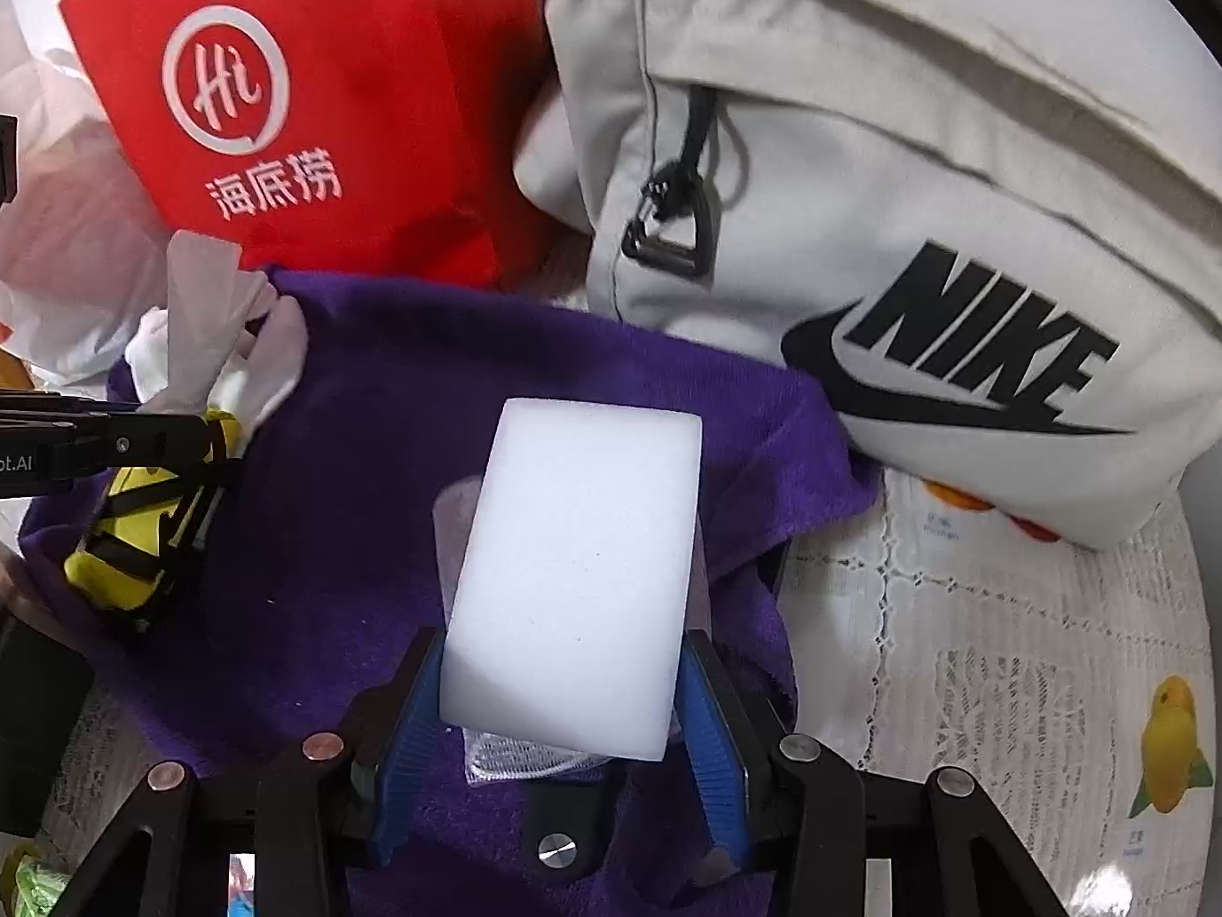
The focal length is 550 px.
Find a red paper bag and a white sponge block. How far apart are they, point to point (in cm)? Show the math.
Red paper bag: at (316, 81), depth ≈ 16.1 cm
White sponge block: at (572, 589), depth ≈ 11.5 cm
Offset across the image ≈ 22.0 cm
Depth offset = 16.1 − 11.5 = 4.6 cm
Distance = √(offset across the image² + depth offset²) = √(22.0² + 4.6²) = 22.5 cm
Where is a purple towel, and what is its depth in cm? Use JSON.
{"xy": [311, 597], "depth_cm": 18.5}
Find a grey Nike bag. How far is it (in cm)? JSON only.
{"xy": [808, 165], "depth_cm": 12.3}
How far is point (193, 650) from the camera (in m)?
0.175
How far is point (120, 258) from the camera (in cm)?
24.9
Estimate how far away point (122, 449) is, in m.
0.138
